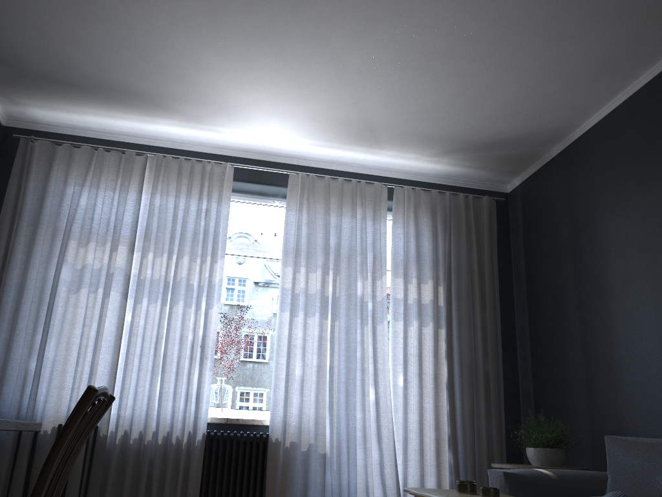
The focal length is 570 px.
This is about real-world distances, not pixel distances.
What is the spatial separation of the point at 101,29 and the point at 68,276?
1.72 metres

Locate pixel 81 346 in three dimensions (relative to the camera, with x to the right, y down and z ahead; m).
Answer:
(-1.73, 0.61, 3.96)

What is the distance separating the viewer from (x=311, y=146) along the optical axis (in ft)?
15.4

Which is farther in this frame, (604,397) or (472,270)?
(472,270)

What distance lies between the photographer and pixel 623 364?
11.8 feet

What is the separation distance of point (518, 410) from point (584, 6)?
3047mm

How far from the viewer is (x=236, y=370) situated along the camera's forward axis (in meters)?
4.51

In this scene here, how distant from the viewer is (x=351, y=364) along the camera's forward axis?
4265 millimetres

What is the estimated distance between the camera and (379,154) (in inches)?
188

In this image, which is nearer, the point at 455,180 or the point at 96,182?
the point at 96,182

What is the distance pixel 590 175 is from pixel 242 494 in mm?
3313

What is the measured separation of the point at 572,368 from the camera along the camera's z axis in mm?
4087

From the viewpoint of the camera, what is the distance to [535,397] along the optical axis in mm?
4507

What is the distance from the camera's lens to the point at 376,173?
16.5 ft

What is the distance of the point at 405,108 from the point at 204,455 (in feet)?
9.28

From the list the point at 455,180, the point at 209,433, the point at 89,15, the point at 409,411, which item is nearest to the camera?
the point at 89,15

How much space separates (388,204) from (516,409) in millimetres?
2021

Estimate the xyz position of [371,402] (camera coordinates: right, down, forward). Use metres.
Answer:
(0.30, 1.08, 4.26)

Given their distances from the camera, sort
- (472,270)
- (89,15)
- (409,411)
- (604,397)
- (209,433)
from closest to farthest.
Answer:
1. (89,15)
2. (604,397)
3. (209,433)
4. (409,411)
5. (472,270)

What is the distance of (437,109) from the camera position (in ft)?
13.5

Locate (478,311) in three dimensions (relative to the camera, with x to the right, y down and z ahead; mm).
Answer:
(1188, 433, 4611)

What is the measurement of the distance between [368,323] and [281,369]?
766 mm

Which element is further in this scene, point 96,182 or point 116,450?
point 96,182
